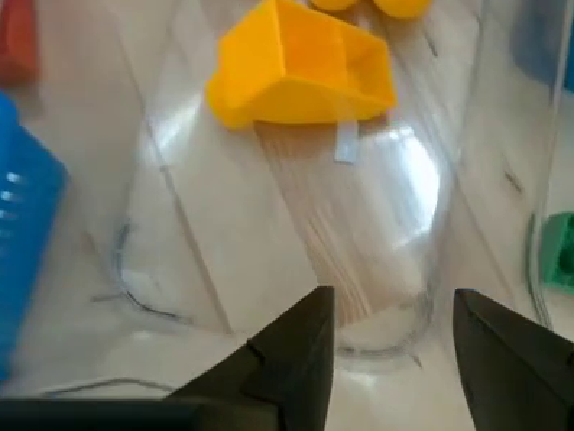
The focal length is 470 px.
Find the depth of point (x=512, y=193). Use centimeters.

20.7

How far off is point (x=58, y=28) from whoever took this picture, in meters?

0.245

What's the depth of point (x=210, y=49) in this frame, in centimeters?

23.5

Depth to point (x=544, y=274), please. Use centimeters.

18.5

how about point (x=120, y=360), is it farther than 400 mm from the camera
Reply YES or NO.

NO.

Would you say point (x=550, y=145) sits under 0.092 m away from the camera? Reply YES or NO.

NO.

